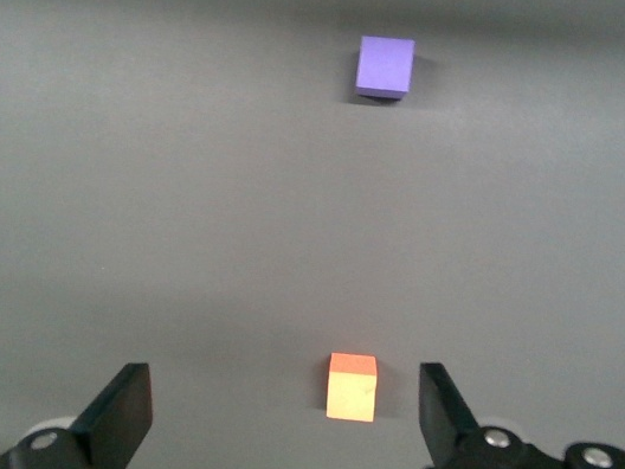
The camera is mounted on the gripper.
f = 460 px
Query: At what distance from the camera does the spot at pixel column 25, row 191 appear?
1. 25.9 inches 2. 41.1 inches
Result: 1
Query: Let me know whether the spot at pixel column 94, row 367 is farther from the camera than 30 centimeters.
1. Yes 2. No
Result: 1
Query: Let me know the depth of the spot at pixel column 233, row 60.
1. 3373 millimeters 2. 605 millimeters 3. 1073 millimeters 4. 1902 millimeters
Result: 2
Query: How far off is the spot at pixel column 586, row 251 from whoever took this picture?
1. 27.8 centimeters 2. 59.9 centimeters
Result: 2
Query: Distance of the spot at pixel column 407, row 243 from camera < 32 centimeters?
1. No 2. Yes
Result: 1
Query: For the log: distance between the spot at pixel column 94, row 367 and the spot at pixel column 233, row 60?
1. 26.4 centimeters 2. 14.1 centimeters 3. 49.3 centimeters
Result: 3
